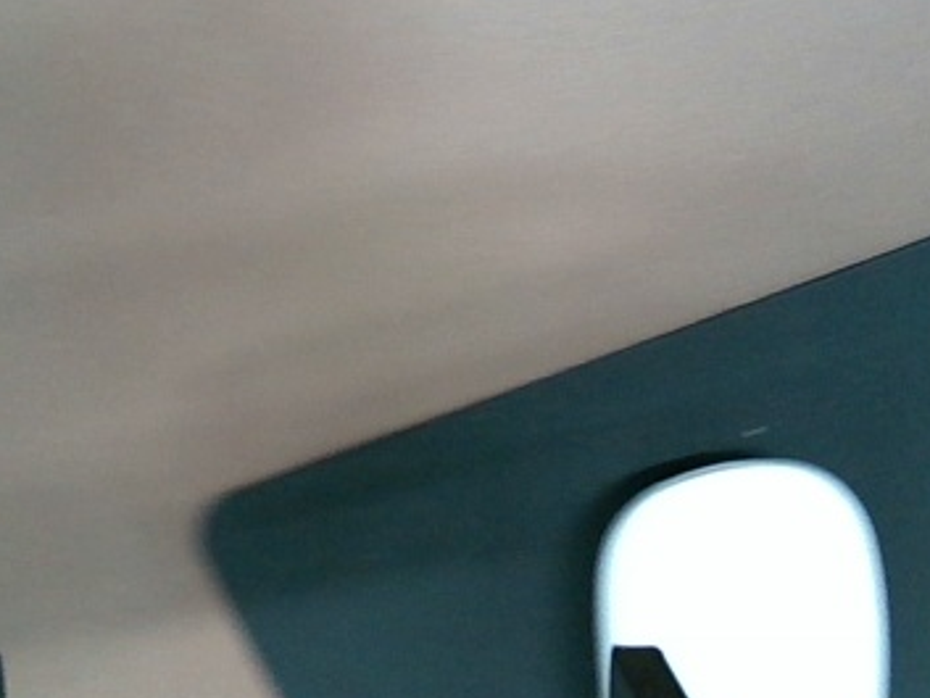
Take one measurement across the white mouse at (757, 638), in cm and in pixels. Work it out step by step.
Physical size ≈ 6.3 cm
Opposite edges: (599, 638), (886, 638)
Apparent size = 886 - 599 = 287 px
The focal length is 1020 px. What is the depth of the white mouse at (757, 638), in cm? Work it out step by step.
Distance from the camera = focal length * physical size / apparent size = 1020 * 6.3 / 287 = 22.4 cm
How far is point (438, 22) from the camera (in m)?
0.185
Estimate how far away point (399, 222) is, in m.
0.197
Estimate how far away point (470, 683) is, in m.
0.234
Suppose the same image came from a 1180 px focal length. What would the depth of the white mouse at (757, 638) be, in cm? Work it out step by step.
Distance from the camera = focal length * physical size / apparent size = 1180 * 6.3 / 287 = 25.9 cm
